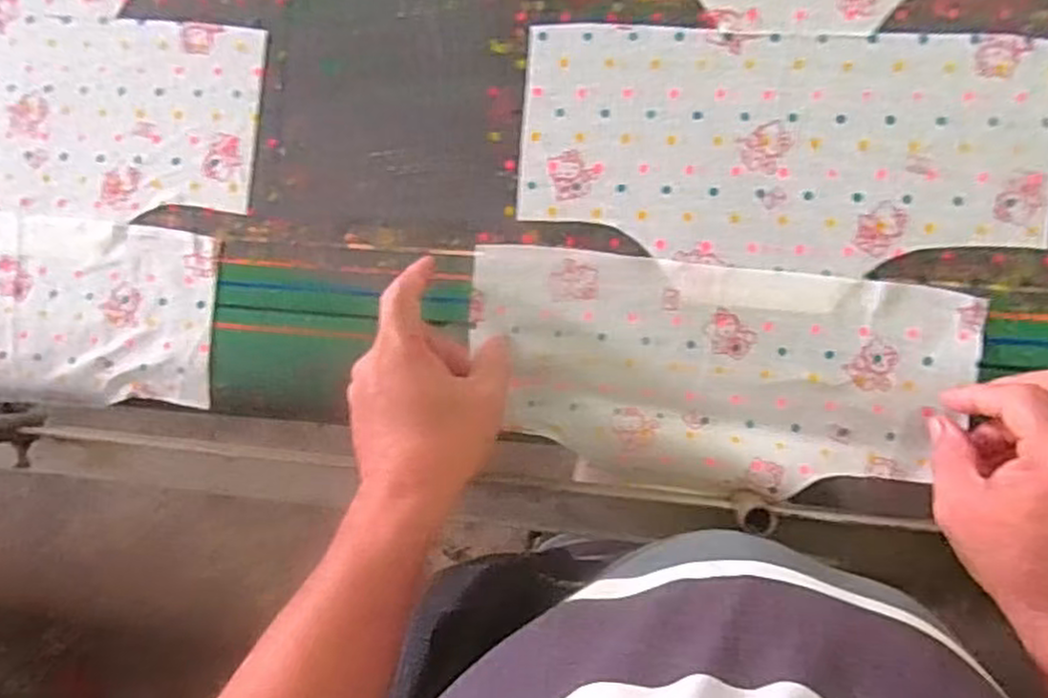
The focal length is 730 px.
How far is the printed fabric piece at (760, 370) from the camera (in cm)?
47.1
